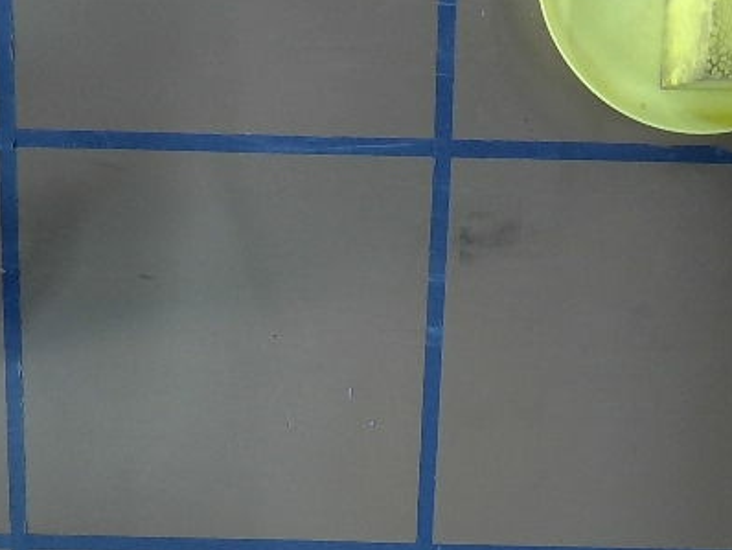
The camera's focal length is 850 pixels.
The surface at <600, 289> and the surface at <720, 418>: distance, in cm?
I'd say 10.7 centimeters.

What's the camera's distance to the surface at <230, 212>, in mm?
I'd say 485 millimeters.

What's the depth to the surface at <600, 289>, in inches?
About 19.3 inches from the camera.

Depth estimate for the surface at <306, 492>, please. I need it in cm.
About 50.2 centimeters from the camera.

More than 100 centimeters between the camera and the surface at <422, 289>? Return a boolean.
False

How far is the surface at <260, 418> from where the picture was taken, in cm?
Estimated at 49.8 centimeters.

